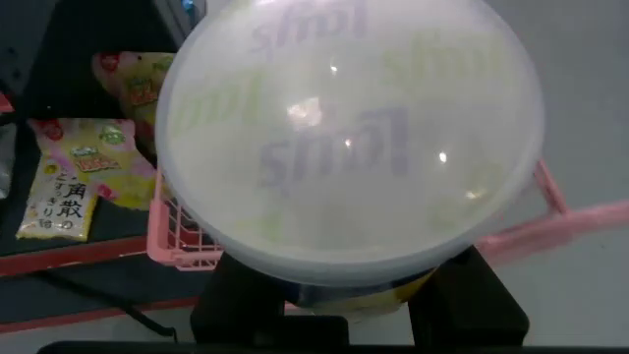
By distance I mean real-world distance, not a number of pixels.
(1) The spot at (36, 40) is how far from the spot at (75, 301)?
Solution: 37.0 inches
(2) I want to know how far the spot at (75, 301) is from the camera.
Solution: 37.4 inches
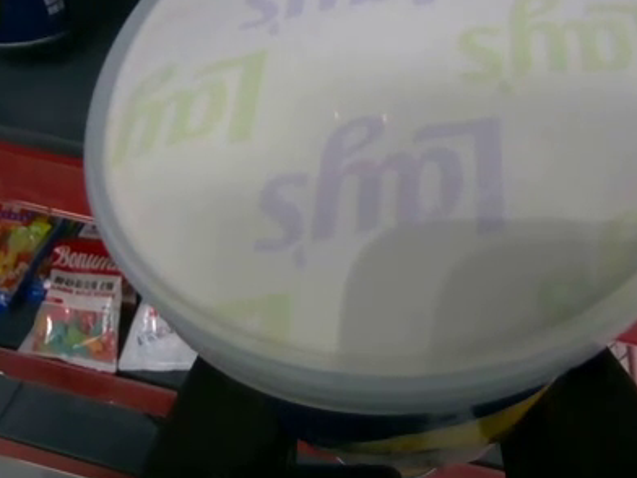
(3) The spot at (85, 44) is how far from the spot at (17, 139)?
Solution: 3.8 inches
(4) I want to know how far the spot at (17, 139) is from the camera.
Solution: 13.1 inches
